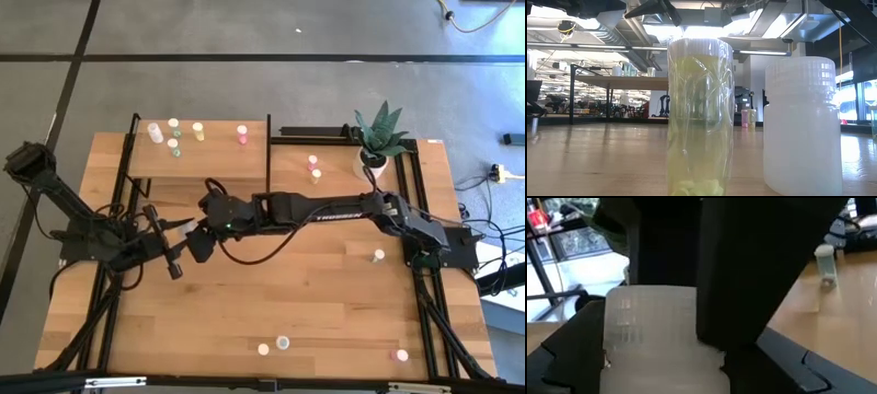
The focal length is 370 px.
Ranking the point at (808,287) and the point at (769,303) by depth, the farther comes out as the point at (808,287).
Ranking the point at (714,343) and the point at (556,272) by depth, the farther comes out as the point at (556,272).
Ranking the point at (742,380) and the point at (825,373) by depth, the farther comes out as the point at (742,380).
